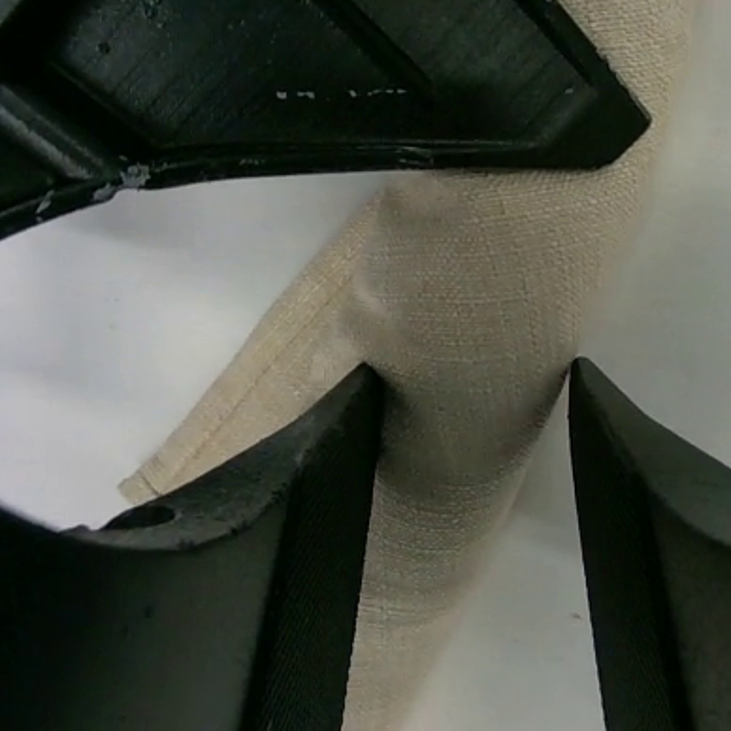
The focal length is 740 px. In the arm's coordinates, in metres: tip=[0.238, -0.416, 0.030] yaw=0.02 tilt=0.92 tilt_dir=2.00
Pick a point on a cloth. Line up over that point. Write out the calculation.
Cloth: at (460, 283)
Where the gripper would land: (469, 374)
Error right in the image ~ 0.002 m
Error up in the image ~ 0.019 m
Image right, in the arm's axes = (cos(yaw), sin(yaw)) = (cos(0.02), sin(0.02)) = (1.000, 0.020)
Image up, in the arm's axes = (-sin(yaw), cos(yaw)) = (-0.020, 1.000)
Move = error right * image right + error up * image up = 0.002 * (1.000, 0.020) + 0.019 * (-0.020, 1.000) = (0.002, 0.019) m
Goal = tip + move = (0.238, -0.416) + (0.002, 0.019) = (0.240, -0.397) m
Length of the move = sqrt(0.002**2 + 0.019**2) = 0.019 m
Lined up before moving (within 0.02 m)? 0.019 < 0.02, so yes
